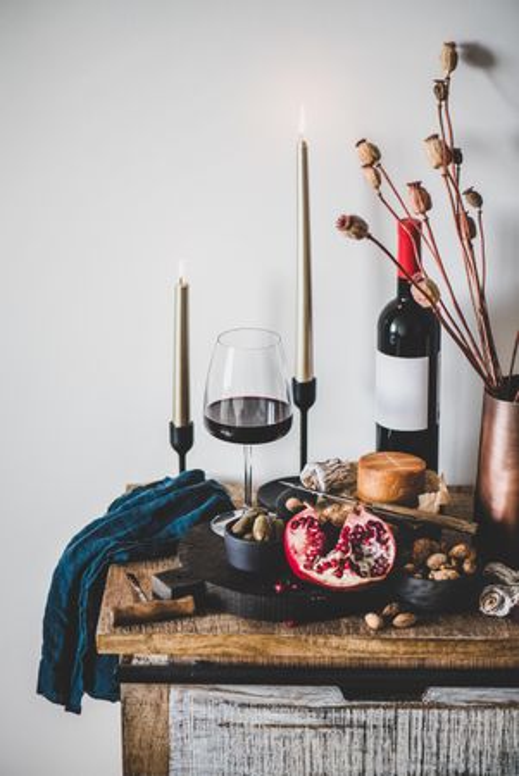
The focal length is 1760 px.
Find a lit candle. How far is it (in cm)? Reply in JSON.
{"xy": [302, 266], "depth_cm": 204.2}
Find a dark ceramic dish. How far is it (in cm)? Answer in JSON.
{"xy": [437, 594], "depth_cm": 181.5}
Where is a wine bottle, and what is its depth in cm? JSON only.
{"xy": [407, 362], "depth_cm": 199.4}
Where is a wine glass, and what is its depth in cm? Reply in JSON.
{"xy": [247, 397], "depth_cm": 196.1}
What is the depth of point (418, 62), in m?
2.079
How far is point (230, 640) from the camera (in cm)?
179.7
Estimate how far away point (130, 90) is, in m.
2.093
